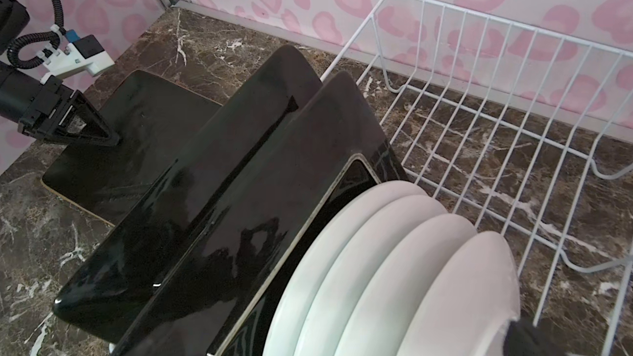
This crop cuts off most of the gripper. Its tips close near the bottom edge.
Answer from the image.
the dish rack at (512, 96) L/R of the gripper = right
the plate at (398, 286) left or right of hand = right
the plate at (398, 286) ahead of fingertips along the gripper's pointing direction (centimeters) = 7.3
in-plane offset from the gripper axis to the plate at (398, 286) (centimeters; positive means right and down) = (3.1, 5.9)
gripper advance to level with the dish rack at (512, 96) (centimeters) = 37.4
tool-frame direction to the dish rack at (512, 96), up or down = down
